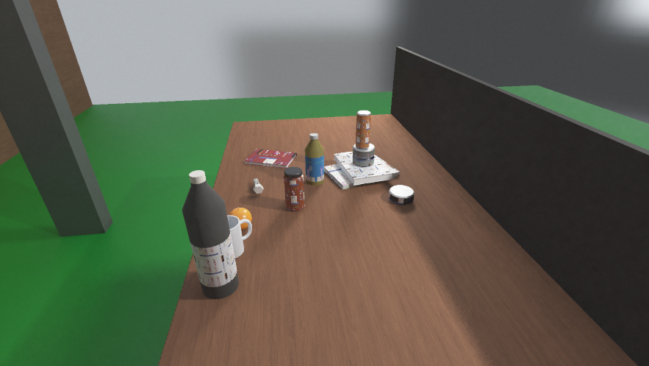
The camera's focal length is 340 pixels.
Q: 100 centimetres — is pixel 137,247 closer than that to the camera? Return JSON.
A: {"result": false}
Q: Which is more close to camera, the bottle at 210,238 or pixel 331,177? Return JSON.
A: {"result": "bottle at 210,238"}
Q: Could you estimate how far the jar at 294,188 is from the camera, in centimeters? Return JSON.
A: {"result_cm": 108.1}
Q: distance camera the can at 363,129
(in centimeters) Return JSON.
A: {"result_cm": 124.5}
Q: If you stretched a string from the jar at 294,188 straight to the bottle at 210,238, how long would it be, in centimeters? Return JSON.
A: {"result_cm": 40.0}
Q: Need depth of pixel 237,251 from the camera. (in centimeters) Return JSON.
A: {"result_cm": 92.5}
Q: distance from camera to pixel 239,234, in centimeters? Return JSON.
A: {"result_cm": 91.5}
